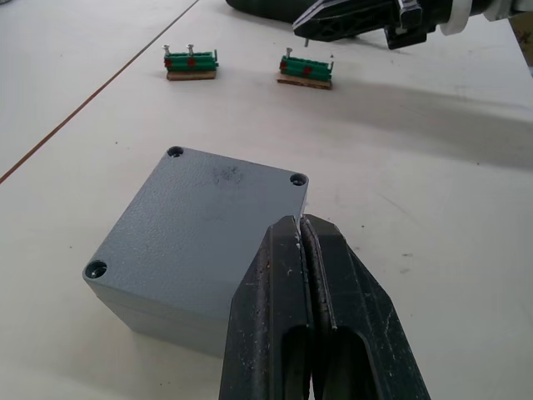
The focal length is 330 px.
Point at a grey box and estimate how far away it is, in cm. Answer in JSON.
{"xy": [167, 270], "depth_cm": 12.0}
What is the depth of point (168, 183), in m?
0.15
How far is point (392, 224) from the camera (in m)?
0.20
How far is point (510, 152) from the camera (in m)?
0.26
